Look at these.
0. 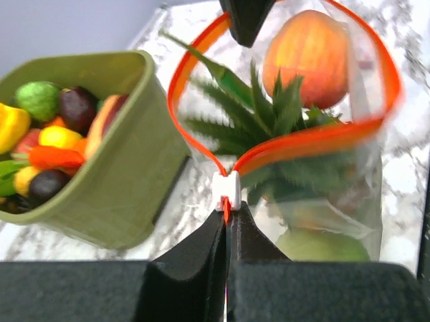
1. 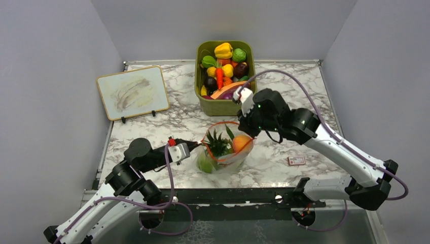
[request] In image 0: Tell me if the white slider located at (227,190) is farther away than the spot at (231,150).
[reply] nope
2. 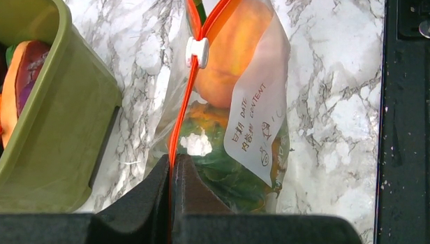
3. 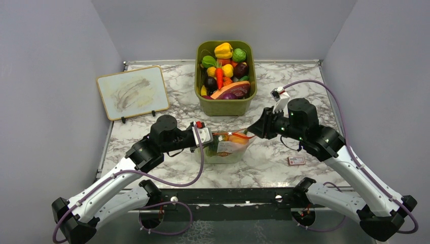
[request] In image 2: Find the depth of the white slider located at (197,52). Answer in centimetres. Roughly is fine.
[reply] 15cm
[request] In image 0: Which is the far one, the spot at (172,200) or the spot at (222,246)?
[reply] the spot at (172,200)
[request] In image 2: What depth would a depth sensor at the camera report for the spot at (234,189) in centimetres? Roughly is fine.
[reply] 18cm
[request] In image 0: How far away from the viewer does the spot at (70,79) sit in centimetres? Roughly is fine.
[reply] 61cm
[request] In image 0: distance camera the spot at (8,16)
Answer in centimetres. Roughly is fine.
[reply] 65cm
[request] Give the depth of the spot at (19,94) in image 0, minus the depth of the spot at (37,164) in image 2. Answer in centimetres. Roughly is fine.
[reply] 30cm
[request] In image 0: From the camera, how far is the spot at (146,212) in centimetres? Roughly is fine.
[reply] 45cm
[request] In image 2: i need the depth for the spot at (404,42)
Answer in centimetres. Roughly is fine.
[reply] 40cm
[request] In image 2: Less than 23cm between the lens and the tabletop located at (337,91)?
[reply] nope
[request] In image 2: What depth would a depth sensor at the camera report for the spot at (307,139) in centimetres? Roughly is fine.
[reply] 38cm
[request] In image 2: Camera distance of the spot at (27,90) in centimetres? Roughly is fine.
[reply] 39cm
